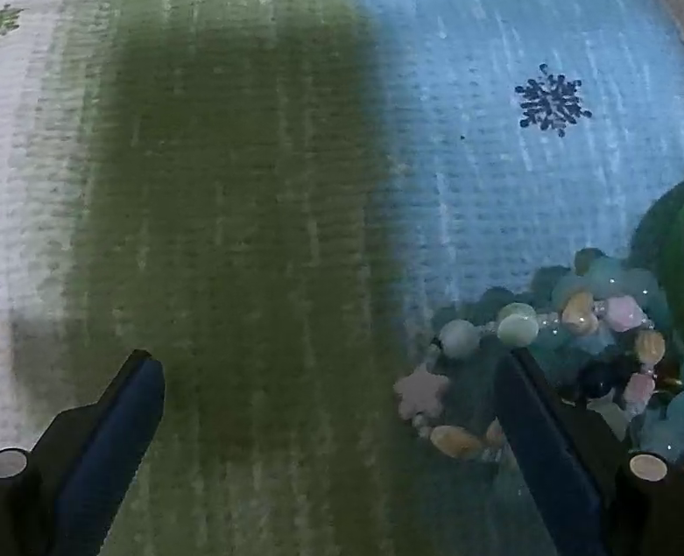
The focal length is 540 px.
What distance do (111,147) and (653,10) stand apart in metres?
0.190

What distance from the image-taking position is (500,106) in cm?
14.8

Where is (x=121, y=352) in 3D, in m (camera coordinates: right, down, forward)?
(-0.057, 0.020, 0.132)

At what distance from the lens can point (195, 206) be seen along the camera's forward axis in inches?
5.58

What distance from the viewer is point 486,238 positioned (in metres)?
0.140

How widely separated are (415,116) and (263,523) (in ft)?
0.384

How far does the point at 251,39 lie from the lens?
0.155 meters

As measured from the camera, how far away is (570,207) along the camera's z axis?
0.141 meters

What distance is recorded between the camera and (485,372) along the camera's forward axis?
0.426 ft

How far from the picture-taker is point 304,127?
14.8 cm

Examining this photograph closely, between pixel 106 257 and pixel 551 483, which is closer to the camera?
pixel 551 483

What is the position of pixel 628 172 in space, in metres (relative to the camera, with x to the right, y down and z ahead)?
(0.085, -0.029, 0.142)

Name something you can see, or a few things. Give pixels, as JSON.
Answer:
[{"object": "pale bead bracelet", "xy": [532, 329]}]

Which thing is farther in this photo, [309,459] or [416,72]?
[416,72]

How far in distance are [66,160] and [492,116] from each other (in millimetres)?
128

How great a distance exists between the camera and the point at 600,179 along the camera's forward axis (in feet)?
0.466

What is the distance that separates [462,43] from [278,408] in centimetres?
11.9
